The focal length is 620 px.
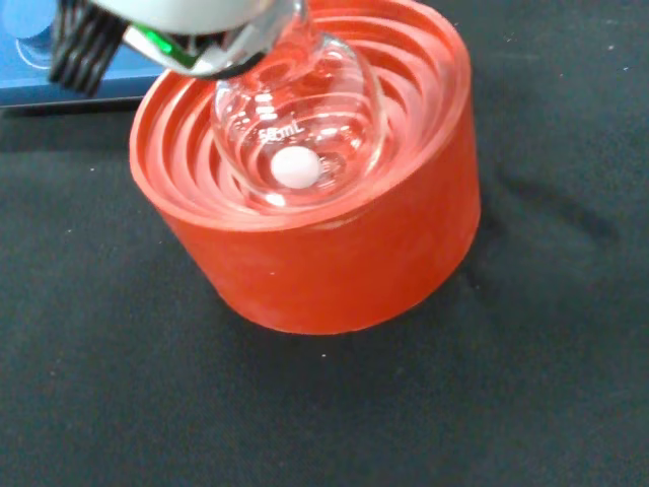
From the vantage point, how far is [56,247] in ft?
0.75

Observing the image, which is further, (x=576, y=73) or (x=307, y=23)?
(x=576, y=73)

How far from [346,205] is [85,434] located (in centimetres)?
10.3

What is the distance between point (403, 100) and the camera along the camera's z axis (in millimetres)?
177

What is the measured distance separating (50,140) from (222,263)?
0.494 ft

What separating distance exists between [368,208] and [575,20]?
0.15m

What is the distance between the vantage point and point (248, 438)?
165 mm

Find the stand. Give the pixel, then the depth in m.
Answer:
(345, 254), 0.151 m

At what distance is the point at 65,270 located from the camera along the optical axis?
0.719 feet

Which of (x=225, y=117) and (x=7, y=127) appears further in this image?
(x=7, y=127)

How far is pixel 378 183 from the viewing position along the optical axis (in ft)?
0.47

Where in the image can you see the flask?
(304, 122)

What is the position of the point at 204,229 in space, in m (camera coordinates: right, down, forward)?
(-0.030, -0.004, 0.149)

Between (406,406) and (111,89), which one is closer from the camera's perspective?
(406,406)

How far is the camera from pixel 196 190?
0.562 feet

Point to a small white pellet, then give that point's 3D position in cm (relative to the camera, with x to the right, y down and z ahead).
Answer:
[296, 168], at (-0.8, -2.0, 16.2)

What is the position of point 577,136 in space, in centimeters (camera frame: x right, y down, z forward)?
(8.1, -3.5, 20.2)

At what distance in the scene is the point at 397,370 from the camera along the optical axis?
0.546 ft

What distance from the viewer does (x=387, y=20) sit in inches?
7.25

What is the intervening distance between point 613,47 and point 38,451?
0.753 ft
